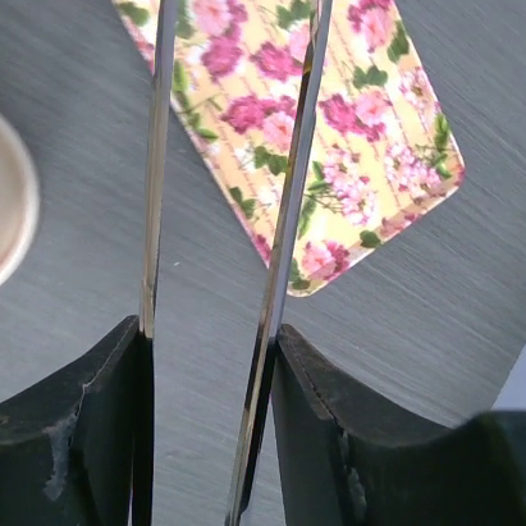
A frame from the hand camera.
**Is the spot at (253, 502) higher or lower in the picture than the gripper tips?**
lower

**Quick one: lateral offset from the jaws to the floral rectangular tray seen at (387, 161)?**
right: 155 mm

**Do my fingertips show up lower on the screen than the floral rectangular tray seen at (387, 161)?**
yes

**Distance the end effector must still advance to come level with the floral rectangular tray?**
282 mm

